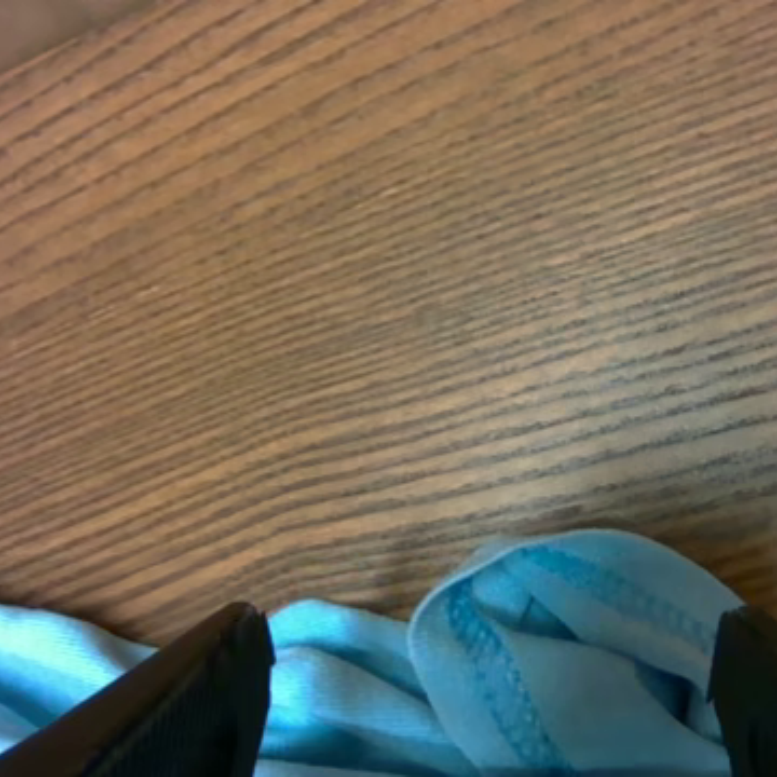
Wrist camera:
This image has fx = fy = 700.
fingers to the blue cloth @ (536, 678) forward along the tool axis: 2 centimetres
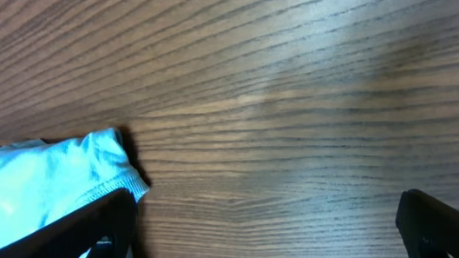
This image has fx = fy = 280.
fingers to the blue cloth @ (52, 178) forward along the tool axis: 9 centimetres
